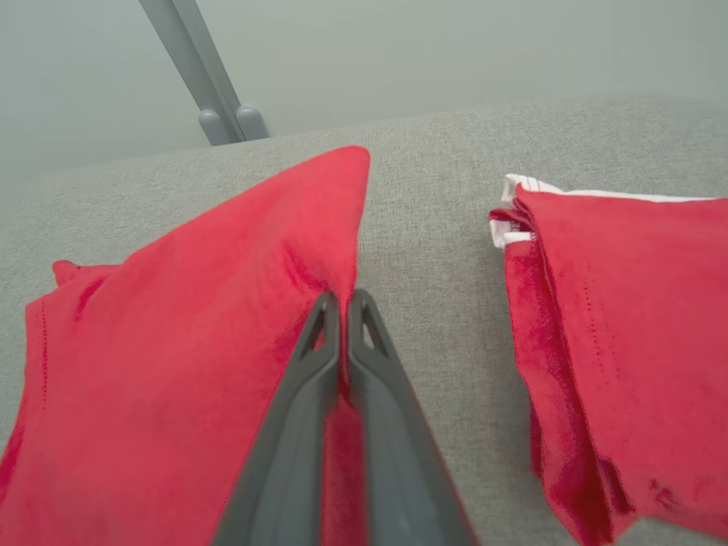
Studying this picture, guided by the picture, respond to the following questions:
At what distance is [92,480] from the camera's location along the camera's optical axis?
0.146 metres

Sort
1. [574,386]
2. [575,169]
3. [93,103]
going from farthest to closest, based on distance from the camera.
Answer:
1. [93,103]
2. [575,169]
3. [574,386]

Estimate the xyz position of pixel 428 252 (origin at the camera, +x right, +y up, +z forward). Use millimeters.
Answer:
(39, 13, 229)

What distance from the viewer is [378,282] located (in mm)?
220

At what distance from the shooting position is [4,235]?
0.289 metres

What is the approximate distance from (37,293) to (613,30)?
0.682 metres

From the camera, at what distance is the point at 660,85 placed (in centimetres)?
54.4

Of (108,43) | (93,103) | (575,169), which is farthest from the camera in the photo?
(93,103)

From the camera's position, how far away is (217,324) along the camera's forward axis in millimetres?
143

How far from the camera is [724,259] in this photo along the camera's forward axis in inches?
6.92

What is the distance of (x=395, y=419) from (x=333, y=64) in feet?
1.839

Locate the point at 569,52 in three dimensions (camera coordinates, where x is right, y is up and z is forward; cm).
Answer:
(27.2, 29.3, 50.9)

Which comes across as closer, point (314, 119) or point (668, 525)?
point (668, 525)

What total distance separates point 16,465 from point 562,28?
67.2cm

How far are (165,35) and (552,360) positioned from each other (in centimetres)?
61.2

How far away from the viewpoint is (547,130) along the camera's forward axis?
0.288 m

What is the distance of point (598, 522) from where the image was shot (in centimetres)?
13.0

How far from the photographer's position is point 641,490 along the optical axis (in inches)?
4.68

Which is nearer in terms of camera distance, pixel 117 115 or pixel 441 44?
pixel 441 44

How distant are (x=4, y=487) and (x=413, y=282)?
0.241 meters

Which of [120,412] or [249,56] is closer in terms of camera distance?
[120,412]

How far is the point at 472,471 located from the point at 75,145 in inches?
32.42

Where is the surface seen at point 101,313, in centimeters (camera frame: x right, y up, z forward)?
(-13.5, -2.1, 18.0)
